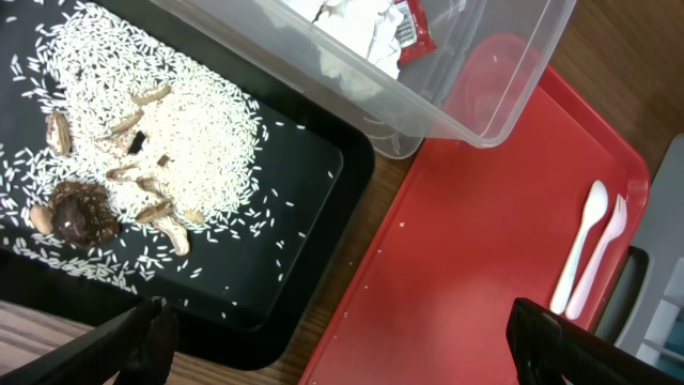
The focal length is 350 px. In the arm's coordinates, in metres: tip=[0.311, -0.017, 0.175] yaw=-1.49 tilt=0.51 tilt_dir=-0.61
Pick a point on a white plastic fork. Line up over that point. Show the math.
White plastic fork: pixel (618, 219)
Going straight down, the gripper lands at: (261, 221)
Gap right in the picture: about 0.405 m
Gap up in the picture: about -0.013 m
Picture right, in the arm's axes = (cos(yaw), sin(yaw)) = (cos(-1.49), sin(-1.49)) = (0.081, -0.997)
Picture up, in the arm's axes = (-sin(yaw), cos(yaw)) = (0.997, 0.081)
Move = gap right * picture right + gap up * picture up = 0.405 * (0.081, -0.997) + (-0.013) * (0.997, 0.081) = (0.020, -0.405) m
New position = tip + move = (0.311, -0.017) + (0.020, -0.405) = (0.331, -0.422) m
Length of the move = sqrt(0.020^2 + (-0.405)^2) = 0.405 m
Lined up already (within 0.02 m)? 0.405 >= 0.02, so no
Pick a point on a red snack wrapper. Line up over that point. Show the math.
Red snack wrapper: pixel (417, 42)
Going straight down, the gripper lands at: (261, 221)
Gap right in the picture: about 0.124 m
Gap up in the picture: about 0.147 m
Picture right, in the arm's axes = (cos(yaw), sin(yaw)) = (cos(-1.49), sin(-1.49)) = (0.081, -0.997)
Picture up, in the arm's axes = (-sin(yaw), cos(yaw)) = (0.997, 0.081)
Move = gap right * picture right + gap up * picture up = 0.124 * (0.081, -0.997) + 0.147 * (0.997, 0.081) = (0.157, -0.112) m
New position = tip + move = (0.311, -0.017) + (0.157, -0.112) = (0.468, -0.129) m
Length of the move = sqrt(0.157^2 + (-0.112)^2) = 0.193 m
Lined up already (within 0.02 m)? 0.193 >= 0.02, so no
